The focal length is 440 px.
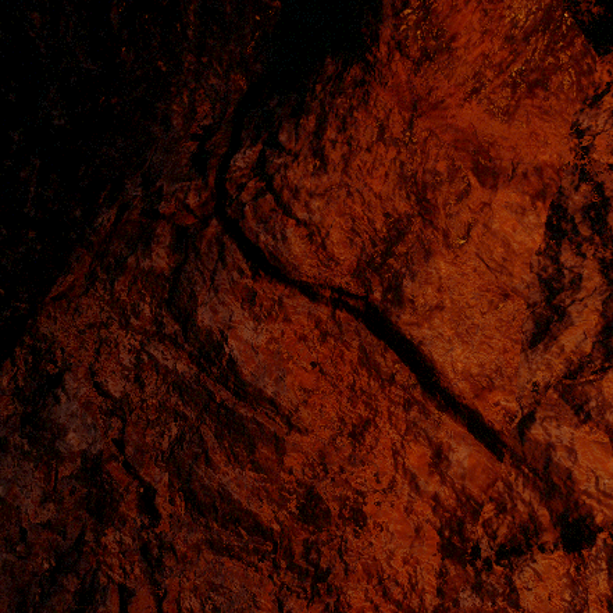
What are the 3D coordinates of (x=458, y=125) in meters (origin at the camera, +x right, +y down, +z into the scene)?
(0.44, -0.54, 1.38)

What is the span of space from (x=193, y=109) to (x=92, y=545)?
4.80ft

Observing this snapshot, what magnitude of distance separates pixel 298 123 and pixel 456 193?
1.77 ft

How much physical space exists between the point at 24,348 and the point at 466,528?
54.4 inches

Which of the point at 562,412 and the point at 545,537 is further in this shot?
the point at 562,412

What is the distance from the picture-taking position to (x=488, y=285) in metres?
1.38

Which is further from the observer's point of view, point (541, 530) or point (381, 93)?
point (381, 93)

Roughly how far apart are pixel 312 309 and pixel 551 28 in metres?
1.09

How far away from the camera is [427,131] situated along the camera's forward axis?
1.37m

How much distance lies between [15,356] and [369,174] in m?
1.25

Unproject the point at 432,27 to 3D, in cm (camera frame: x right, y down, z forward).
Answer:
(33, -74, 123)

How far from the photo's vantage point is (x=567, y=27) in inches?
56.2

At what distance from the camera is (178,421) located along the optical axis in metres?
1.25

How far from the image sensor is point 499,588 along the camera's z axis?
1.05 meters

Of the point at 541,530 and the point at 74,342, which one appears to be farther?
the point at 74,342

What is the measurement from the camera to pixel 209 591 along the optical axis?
3.66ft

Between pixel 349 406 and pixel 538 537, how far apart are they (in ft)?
1.69

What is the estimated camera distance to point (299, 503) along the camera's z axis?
114cm

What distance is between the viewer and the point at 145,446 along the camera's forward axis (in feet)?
4.05

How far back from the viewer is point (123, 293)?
1.37 metres

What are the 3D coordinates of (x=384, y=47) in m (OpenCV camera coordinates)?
(0.21, -0.72, 1.27)
